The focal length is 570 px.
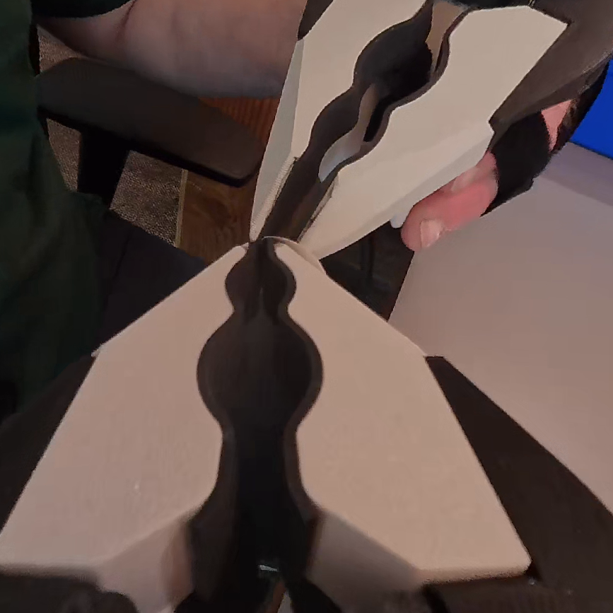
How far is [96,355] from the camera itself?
0.302ft

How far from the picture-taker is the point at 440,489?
74 mm

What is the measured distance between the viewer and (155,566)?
0.066 m

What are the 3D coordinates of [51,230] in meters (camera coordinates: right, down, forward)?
(-0.131, -0.039, 0.279)

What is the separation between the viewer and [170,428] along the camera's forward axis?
0.261ft

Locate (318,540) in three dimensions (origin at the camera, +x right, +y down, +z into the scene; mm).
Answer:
(1, 29, 72)

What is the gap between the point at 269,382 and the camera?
241 millimetres

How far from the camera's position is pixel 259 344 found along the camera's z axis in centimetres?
24.8

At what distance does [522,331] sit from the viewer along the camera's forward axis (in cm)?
29.4

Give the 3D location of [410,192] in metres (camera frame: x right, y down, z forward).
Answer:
(0.027, -0.030, 0.154)

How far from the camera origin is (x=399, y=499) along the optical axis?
0.239 ft

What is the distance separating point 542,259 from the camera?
0.332m
